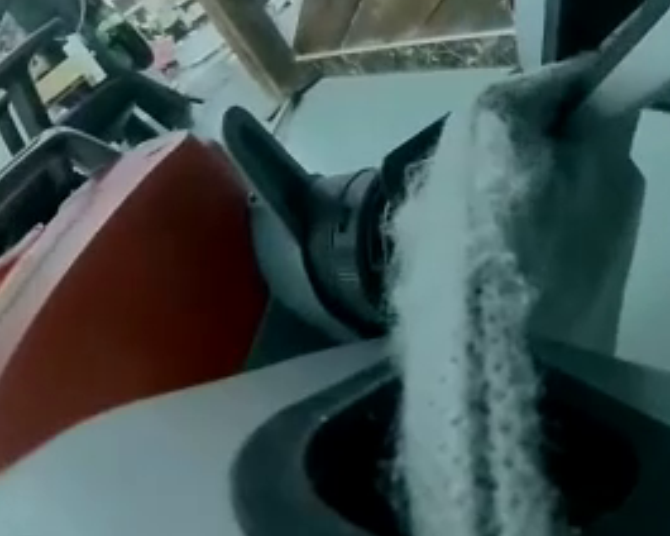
Query: Which one is deeper in the image, pixel x=335, y=31 or pixel x=408, y=99? Return JSON.
Result: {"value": "pixel x=335, y=31"}
Query: Give me the depth of pixel x=587, y=46. In cm, please. Return JSON.
Result: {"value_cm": 10.7}
Query: Give the depth of pixel x=329, y=51 relative to the camera. In cm, please. Return JSON.
Result: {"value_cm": 126.3}
Query: Compute the norm of the vector from pixel x=415, y=3 to pixel x=322, y=8. In cm, please. Return JSON.
Result: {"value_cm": 40.7}
Query: I want to know how far pixel x=322, y=8 is from the camera. In cm, please. Return JSON.
Result: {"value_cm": 109.2}
